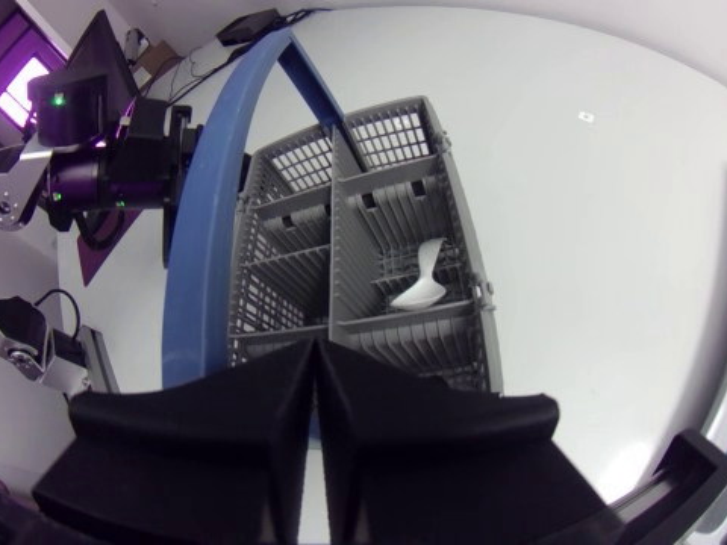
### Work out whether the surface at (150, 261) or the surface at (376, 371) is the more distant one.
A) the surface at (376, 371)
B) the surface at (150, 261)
B) the surface at (150, 261)

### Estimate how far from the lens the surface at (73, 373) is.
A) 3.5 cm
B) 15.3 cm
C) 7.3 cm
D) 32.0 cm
D) 32.0 cm

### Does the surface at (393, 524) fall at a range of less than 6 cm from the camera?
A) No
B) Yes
B) Yes

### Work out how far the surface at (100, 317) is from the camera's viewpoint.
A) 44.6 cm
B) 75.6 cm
A) 44.6 cm

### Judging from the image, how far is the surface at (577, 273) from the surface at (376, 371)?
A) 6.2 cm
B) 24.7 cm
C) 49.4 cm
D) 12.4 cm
B) 24.7 cm

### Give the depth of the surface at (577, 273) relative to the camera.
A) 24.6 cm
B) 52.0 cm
A) 24.6 cm

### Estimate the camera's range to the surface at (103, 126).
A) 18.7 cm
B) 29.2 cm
A) 18.7 cm

